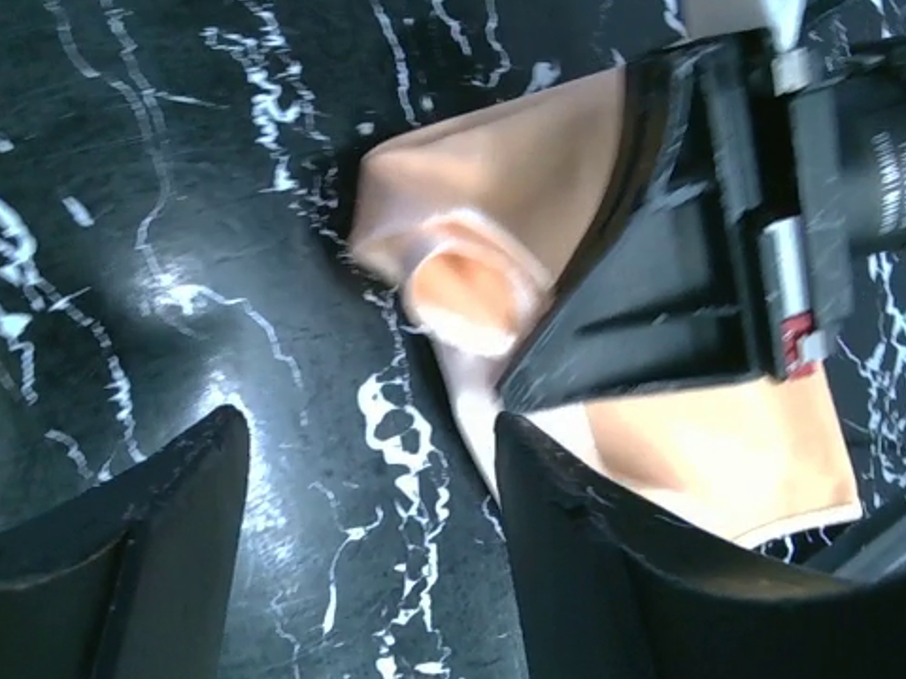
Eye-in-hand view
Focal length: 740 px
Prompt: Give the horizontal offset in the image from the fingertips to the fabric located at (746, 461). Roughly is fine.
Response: Maybe 18 centimetres right.

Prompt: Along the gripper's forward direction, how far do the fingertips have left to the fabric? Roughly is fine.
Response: Roughly 11 centimetres.

